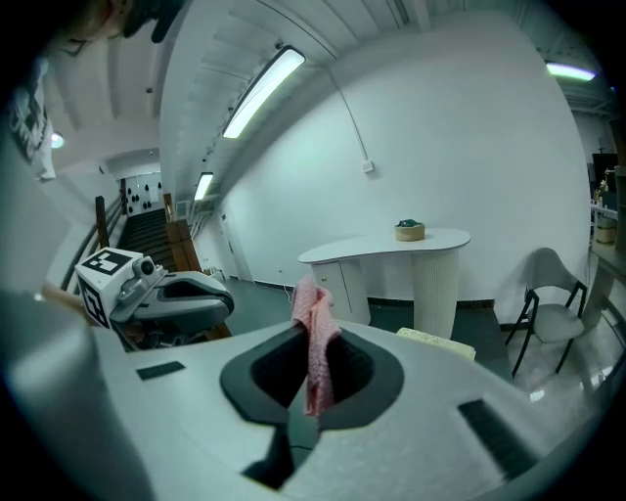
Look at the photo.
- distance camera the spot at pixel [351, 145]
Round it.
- 118 cm
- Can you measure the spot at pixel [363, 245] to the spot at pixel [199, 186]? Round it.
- 301 cm
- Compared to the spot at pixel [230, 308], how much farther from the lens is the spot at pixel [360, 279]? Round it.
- 100 cm
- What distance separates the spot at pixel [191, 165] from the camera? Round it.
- 205 cm
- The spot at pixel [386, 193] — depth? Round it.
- 113 cm
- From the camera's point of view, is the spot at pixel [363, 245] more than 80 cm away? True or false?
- True
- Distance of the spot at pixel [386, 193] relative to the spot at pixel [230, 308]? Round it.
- 132 cm
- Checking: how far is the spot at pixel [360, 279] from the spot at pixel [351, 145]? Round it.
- 119 cm
